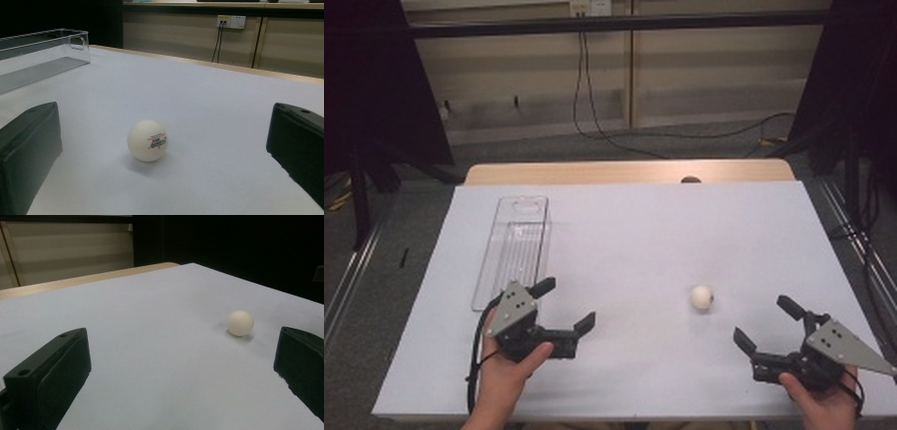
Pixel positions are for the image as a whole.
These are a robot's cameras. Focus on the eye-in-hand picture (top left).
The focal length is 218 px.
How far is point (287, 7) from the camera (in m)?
1.236
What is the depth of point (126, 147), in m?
0.238
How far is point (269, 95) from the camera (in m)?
0.343
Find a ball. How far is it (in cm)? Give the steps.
Location: (147, 140)
Edges: (146, 119), (146, 161)
Size in pixels = 161 - 119 = 42 px
Physical size ~ 3.9 cm
Depth = focal length * physical size / size in pixels = 218 * 3.9 / 42 = 20.2 cm
